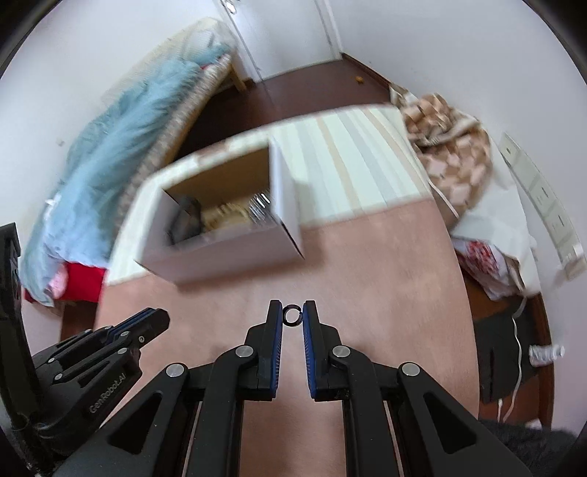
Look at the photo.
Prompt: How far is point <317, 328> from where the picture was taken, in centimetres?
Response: 9.0 centimetres.

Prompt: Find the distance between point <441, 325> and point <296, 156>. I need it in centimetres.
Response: 29.1 centimetres.

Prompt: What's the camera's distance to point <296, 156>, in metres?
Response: 0.320 metres.

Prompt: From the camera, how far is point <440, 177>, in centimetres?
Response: 51.9 centimetres.

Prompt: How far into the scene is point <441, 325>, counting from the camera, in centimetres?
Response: 16.0 centimetres.

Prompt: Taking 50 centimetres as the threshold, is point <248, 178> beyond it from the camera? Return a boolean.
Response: False

